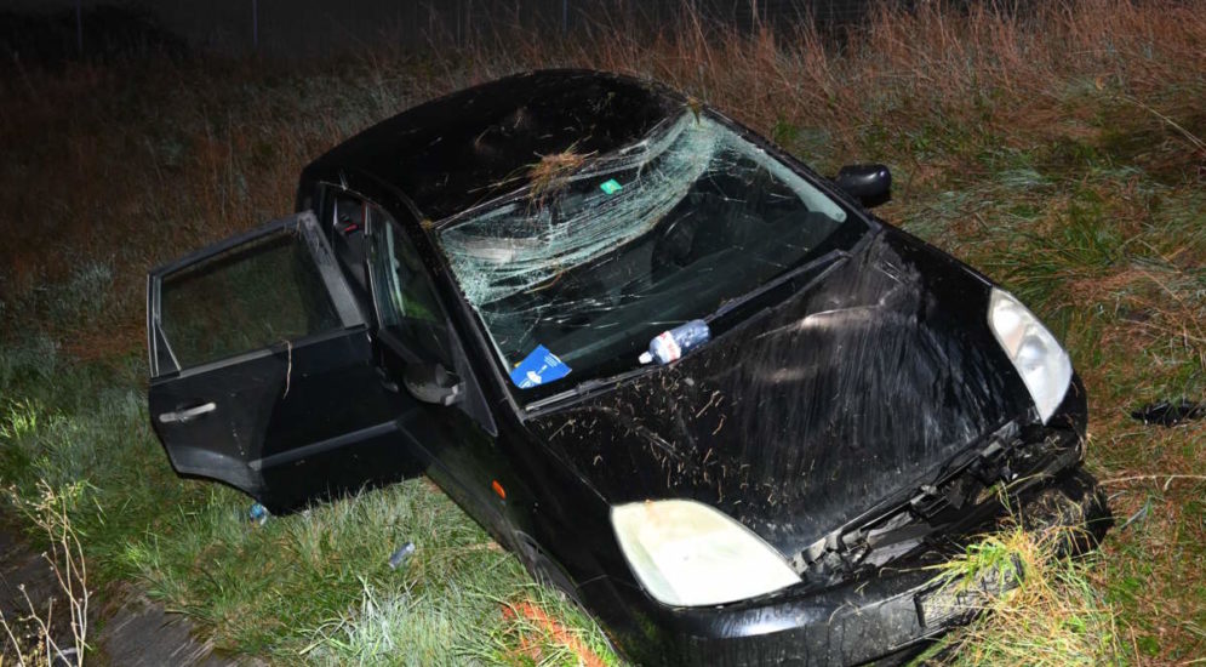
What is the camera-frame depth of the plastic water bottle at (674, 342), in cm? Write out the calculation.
Edges: (638, 359), (710, 330)
Physical size parallel to the image plane ≈ 25.1 cm
Size in the image = sqrt((710 - 638)^2 + (359 - 330)^2) = 78 px
Focal length ≈ 1120 px
Distance from the camera = focal length * physical size / size in the image = 1120 * 25.1 / 78 = 360.4 cm
